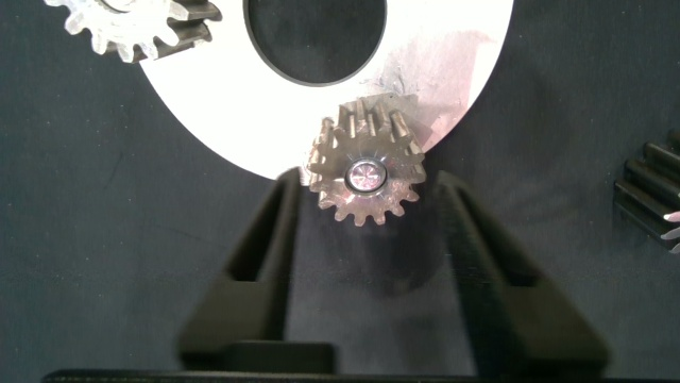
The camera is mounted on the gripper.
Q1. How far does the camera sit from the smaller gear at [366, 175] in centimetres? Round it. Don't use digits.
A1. Eleven centimetres.

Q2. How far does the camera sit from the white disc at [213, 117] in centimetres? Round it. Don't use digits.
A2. Fourteen centimetres.

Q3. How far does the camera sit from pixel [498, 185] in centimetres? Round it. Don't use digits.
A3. Sixteen centimetres.

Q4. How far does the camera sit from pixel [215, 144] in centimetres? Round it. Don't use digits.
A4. Fifteen centimetres.

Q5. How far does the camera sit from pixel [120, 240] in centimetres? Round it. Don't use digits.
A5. Eighteen centimetres.

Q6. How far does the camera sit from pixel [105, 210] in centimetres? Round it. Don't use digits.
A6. Seventeen centimetres.

